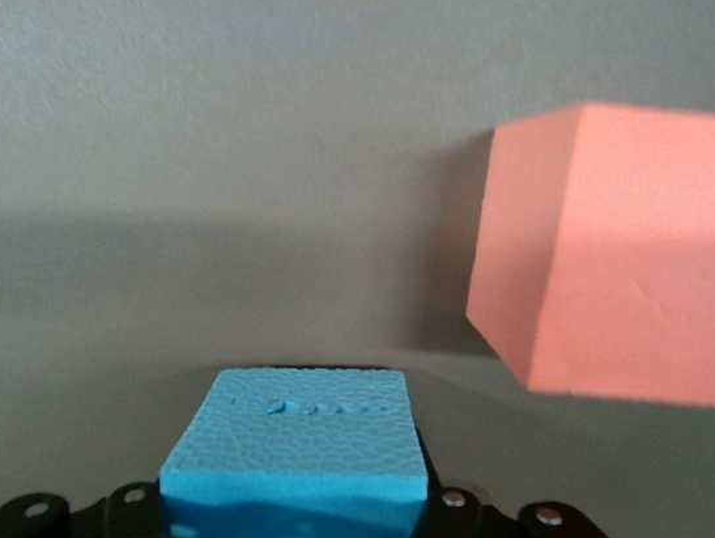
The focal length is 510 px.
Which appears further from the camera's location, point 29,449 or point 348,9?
point 29,449

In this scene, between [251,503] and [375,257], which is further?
[375,257]

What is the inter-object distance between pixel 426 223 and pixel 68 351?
128mm

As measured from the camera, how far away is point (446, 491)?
11.8 centimetres

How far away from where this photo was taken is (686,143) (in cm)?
10.2

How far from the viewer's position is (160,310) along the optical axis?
16.6cm

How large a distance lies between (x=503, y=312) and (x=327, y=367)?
6.5 cm

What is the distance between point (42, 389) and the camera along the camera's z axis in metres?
0.17

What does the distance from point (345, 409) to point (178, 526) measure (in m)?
0.05

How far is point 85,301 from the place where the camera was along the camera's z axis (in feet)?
0.54

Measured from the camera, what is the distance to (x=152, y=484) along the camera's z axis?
0.388 ft

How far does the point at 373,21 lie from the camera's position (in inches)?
5.95

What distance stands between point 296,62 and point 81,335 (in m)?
0.11

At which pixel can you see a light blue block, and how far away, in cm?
(294, 452), 11.8 cm

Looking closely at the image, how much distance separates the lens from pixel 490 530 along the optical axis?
0.11 meters

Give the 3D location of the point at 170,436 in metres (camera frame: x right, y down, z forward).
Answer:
(-0.066, 0.059, 0.174)

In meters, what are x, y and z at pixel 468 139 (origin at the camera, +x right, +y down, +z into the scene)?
(0.034, -0.040, 0.159)
